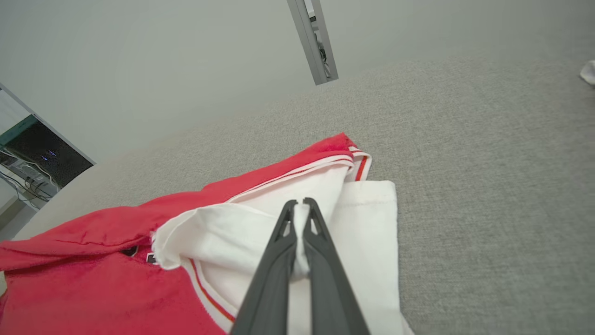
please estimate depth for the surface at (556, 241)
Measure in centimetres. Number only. 10.7
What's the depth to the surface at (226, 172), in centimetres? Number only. 26.3
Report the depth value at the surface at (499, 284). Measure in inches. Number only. 4.2
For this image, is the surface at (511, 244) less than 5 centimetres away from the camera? No
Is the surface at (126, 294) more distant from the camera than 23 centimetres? No
